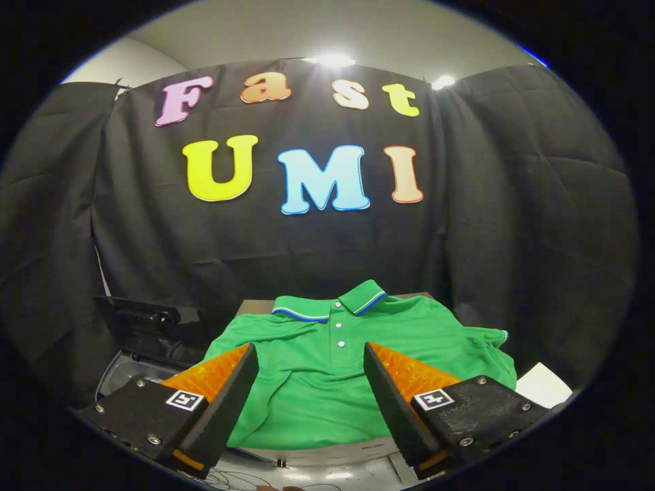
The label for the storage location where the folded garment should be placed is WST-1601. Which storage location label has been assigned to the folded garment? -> The assigned storage location label is WST-1601.
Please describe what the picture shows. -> The picture shows a green short-sleeved polo shirt laid out between two gripper fingers, with a black curtain behind it bearing colourful letters that spell "Fast UMI".
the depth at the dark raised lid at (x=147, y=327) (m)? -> About 0.368 metres.
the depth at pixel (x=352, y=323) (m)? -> About 0.323 metres.
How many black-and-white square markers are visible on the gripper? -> Two black-and-white square markers are visible on the gripper.
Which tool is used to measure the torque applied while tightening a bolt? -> A torque wrench.
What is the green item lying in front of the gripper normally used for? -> It is normally worn as clothing on the upper body.
